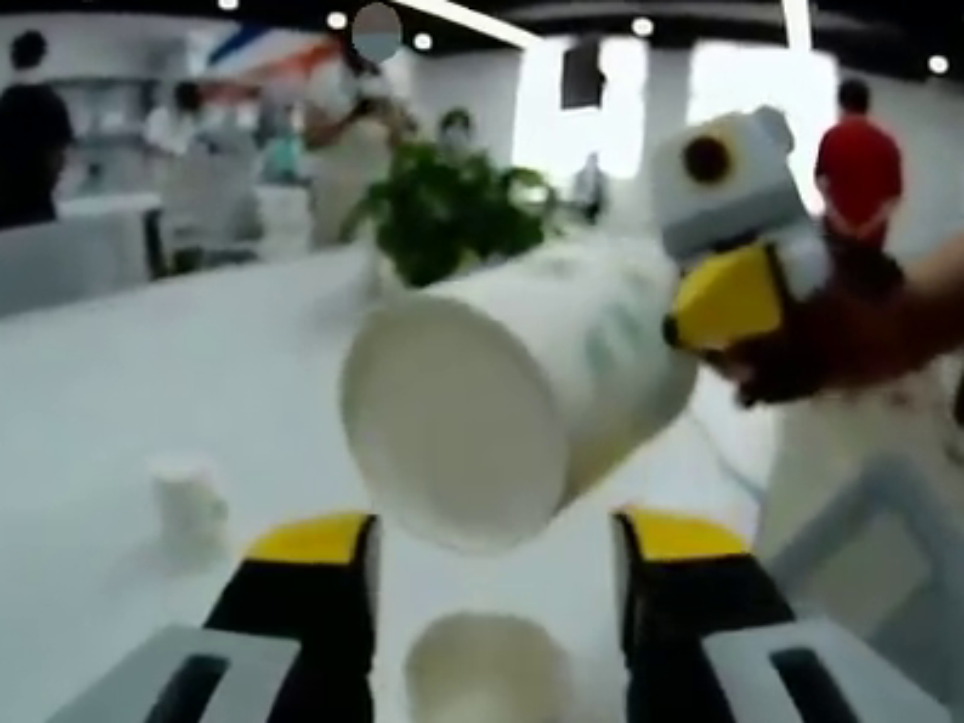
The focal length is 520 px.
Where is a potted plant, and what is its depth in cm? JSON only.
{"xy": [448, 209], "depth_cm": 79.3}
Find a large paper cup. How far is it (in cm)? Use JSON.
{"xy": [503, 389], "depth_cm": 9.7}
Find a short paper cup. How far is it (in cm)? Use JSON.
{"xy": [486, 670], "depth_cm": 18.4}
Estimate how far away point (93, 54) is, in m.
3.427
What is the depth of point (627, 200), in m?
5.488
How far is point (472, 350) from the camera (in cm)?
10.1
